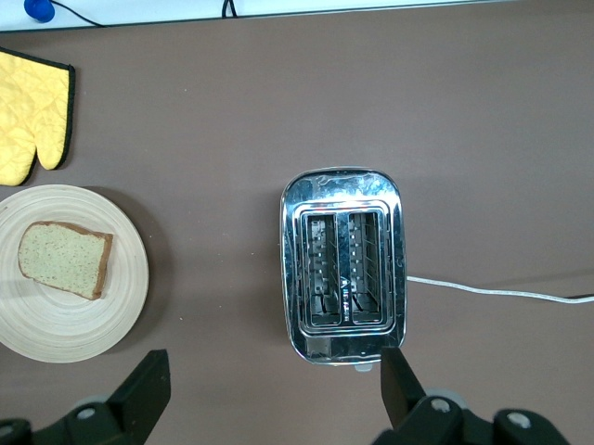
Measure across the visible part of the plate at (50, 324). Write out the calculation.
Real span ≈ 30.0 cm
Edges: (74, 186), (74, 361)
Apparent span = 361 - 186 = 175 px
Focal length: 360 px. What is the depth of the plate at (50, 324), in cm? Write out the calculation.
Distance from the camera = focal length · real span / apparent span = 360 · 30.0 / 175 = 61.7 cm
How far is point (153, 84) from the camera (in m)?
0.618
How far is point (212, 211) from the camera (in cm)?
62.5
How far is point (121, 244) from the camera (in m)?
0.604
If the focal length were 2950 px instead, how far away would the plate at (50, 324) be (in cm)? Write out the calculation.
Distance from the camera = focal length · real span / apparent span = 2950 · 30.0 / 175 = 505.7 cm
